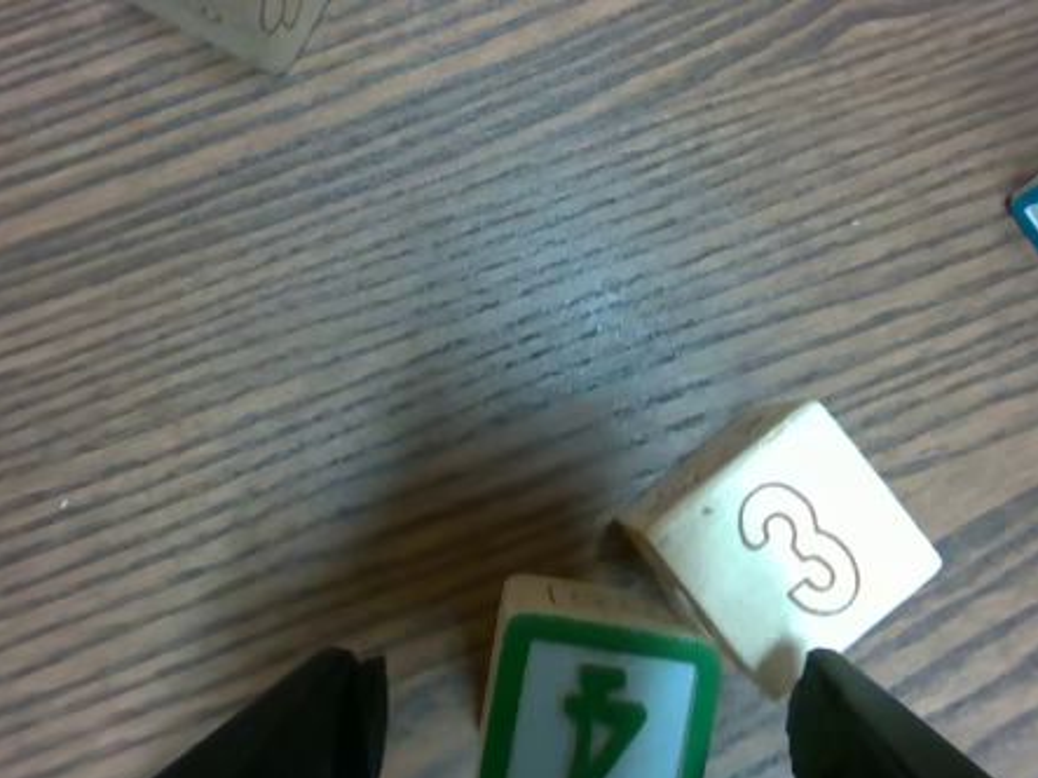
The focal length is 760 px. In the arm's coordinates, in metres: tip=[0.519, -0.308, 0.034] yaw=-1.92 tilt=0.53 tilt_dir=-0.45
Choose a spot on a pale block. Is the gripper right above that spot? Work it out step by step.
Pale block: pixel (776, 535)
Spot straight below the gripper: (548, 685)
Error right in the picture: about 0.031 m
Error up in the picture: about 0.020 m
Picture right, in the arm's axes = (cos(yaw), sin(yaw)) = (cos(-1.92), sin(-1.92)) = (-0.342, -0.940)
Picture up, in the arm's axes = (-sin(yaw), cos(yaw)) = (0.940, -0.342)
Move = error right * picture right + error up * picture up = 0.031 * (-0.342, -0.940) + 0.020 * (0.940, -0.342) = (0.008, -0.036) m
Goal = tip + move = (0.519, -0.308) + (0.008, -0.036) = (0.527, -0.344) m
Distance to move = sqrt(0.008^2 + (-0.036)^2) = 0.037 m
Lined up (within 0.02 m)? 0.037 >= 0.02, so no
